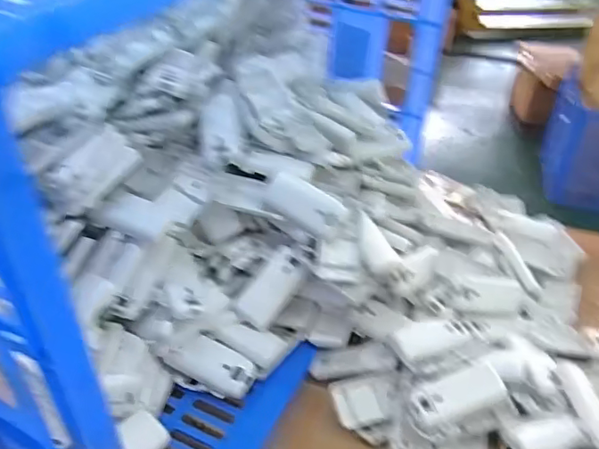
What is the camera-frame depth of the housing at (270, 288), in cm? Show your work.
Edges: (294, 253), (242, 319)
True size across the view: about 9.6 cm
Apparent size = sqrt((294 - 242)^2 + (319 - 253)^2) = 84 px
Focal length: about 560 px
Distance = focal length * true size / apparent size = 560 * 9.6 / 84 = 64.0 cm
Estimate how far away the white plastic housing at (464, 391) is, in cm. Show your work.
Edges: (411, 413), (503, 381)
True size across the view: about 9.9 cm
Apparent size = sqrt((503 - 411)^2 + (413 - 381)^2) = 97 px
Distance = focal length * true size / apparent size = 560 * 9.9 / 97 = 57.2 cm
